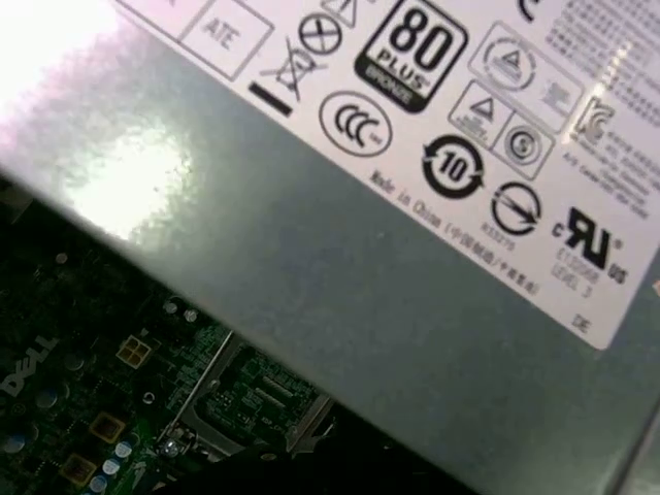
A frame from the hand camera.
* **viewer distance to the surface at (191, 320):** 6.5 inches
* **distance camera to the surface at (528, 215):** 1.7 inches
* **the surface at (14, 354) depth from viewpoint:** 6.3 inches
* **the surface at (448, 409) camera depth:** 1.6 inches
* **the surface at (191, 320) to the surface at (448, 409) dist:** 5.6 inches
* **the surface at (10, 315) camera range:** 6.4 inches
